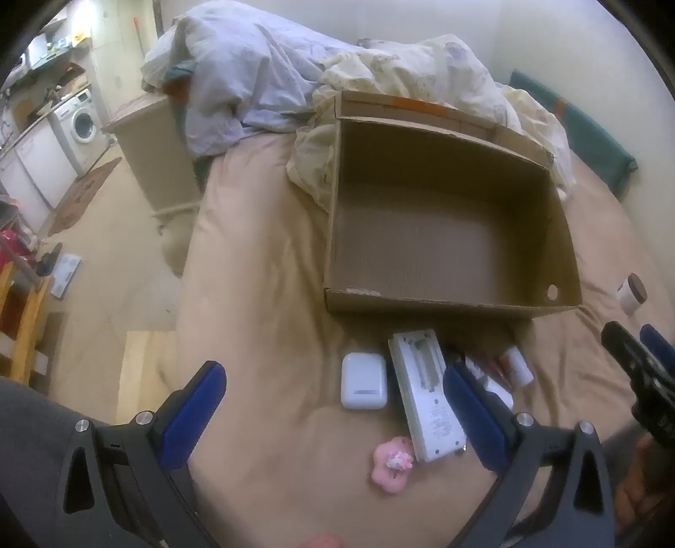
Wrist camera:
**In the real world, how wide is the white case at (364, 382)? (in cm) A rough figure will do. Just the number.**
4

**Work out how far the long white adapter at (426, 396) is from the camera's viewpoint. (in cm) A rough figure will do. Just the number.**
20

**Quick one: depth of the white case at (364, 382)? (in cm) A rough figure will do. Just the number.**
22

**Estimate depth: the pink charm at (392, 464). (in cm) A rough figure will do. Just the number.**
18

